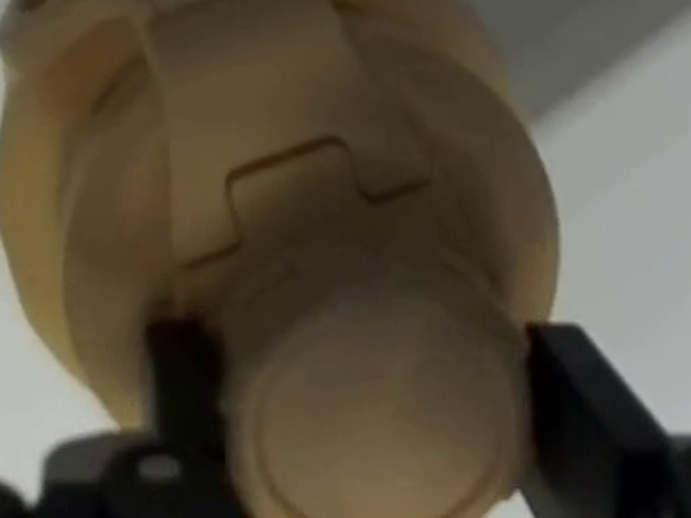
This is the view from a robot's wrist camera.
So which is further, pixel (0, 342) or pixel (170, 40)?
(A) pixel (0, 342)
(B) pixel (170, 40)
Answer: A
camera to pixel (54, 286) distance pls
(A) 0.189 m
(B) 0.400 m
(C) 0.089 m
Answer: A
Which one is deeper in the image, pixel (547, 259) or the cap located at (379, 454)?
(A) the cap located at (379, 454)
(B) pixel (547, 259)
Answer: B
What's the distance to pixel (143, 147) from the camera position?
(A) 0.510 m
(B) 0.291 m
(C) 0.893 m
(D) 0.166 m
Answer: D
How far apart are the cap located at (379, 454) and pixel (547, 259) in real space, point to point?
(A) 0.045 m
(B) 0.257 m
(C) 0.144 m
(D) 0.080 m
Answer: A
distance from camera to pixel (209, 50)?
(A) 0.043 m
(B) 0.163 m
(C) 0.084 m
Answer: B
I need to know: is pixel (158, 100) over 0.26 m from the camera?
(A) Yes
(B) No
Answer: B
